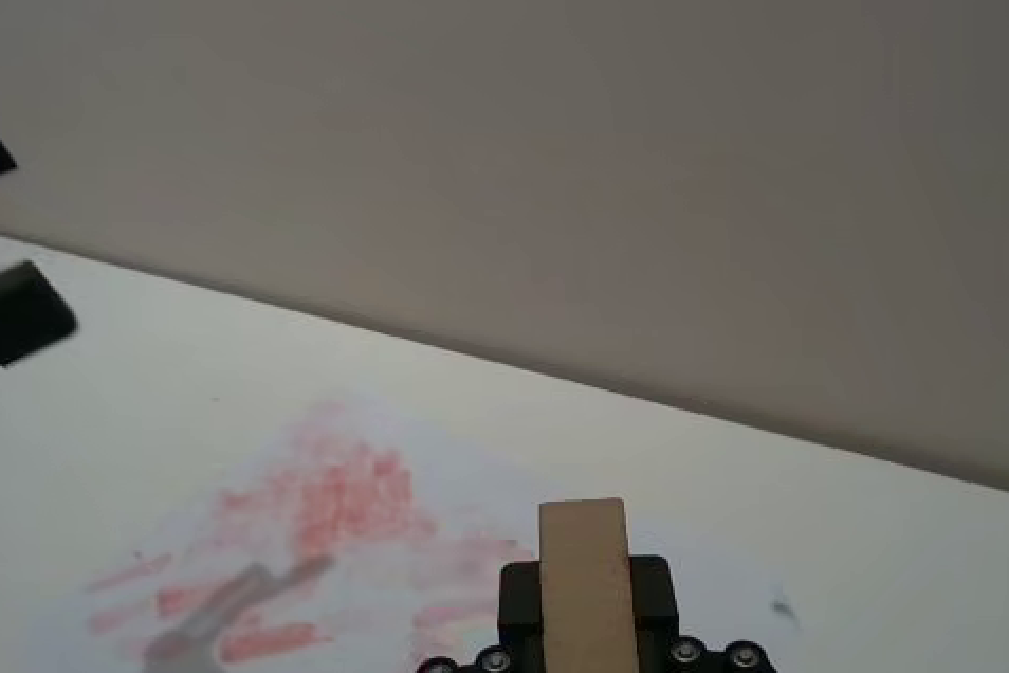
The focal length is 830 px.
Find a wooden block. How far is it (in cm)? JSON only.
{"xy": [586, 551], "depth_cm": 15.8}
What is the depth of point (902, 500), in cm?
37.1
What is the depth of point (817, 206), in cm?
35.0
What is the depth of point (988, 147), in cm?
30.5
